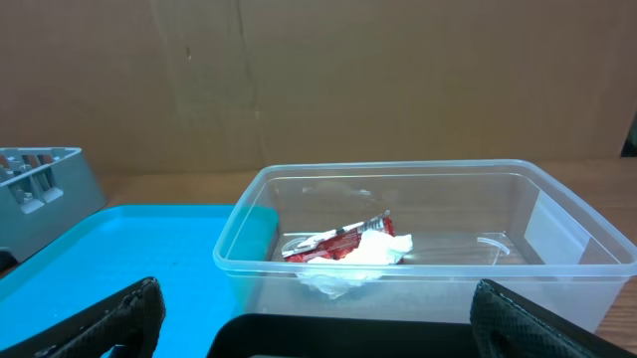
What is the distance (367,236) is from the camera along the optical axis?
372mm

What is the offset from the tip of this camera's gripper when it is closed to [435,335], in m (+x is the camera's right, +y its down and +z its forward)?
(0.092, 0.087, 0.151)

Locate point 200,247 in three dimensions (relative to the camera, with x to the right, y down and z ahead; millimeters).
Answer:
(-152, 92, 426)

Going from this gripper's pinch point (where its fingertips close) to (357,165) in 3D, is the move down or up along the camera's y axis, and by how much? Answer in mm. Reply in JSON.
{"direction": "up", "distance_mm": 49}

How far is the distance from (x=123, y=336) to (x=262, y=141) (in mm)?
563

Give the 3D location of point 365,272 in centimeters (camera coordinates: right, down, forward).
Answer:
(3.7, 7.0, 23.8)

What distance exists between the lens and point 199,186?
609mm

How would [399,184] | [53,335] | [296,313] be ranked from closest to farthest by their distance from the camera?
[53,335] < [296,313] < [399,184]

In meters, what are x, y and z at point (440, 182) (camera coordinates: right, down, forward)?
(0.151, 0.006, 0.390)

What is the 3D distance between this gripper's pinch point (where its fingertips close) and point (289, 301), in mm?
189

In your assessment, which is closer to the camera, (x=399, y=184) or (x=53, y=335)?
(x=53, y=335)

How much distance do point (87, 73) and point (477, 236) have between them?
2.317 feet

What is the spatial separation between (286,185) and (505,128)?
0.428 meters

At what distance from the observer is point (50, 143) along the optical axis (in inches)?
26.35

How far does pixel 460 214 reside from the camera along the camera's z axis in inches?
15.78

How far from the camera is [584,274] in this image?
215 mm

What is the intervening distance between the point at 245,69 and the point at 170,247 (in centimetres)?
32.2

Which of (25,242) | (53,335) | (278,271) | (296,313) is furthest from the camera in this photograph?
(25,242)

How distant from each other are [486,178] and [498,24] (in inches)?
11.23

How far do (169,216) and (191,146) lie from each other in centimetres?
18.9

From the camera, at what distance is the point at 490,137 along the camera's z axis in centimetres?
58.8

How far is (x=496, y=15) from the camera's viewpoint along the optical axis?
1.635ft

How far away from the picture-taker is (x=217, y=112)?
1.990ft

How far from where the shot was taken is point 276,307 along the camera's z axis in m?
0.276

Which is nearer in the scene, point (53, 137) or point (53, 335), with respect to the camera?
point (53, 335)

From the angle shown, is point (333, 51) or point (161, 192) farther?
point (161, 192)

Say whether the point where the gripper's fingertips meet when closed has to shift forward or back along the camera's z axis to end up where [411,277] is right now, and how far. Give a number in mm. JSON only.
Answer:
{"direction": "forward", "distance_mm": 144}
